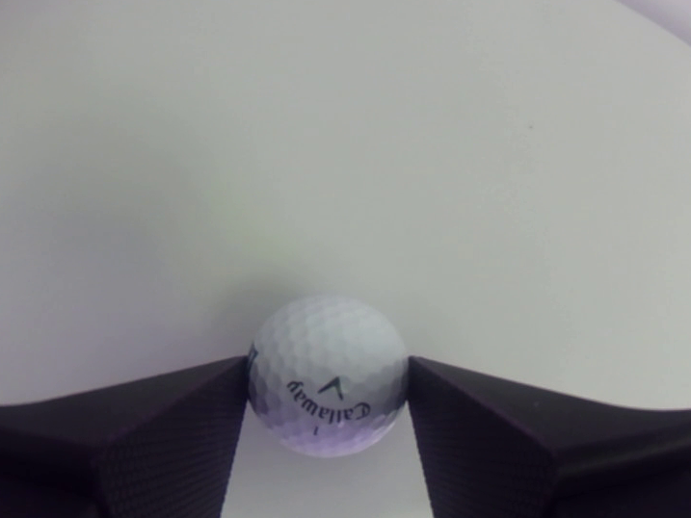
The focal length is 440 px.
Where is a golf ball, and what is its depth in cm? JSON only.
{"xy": [328, 375], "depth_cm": 12.0}
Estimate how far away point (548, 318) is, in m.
0.149
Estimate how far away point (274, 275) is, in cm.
15.8
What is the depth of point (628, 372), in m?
0.139
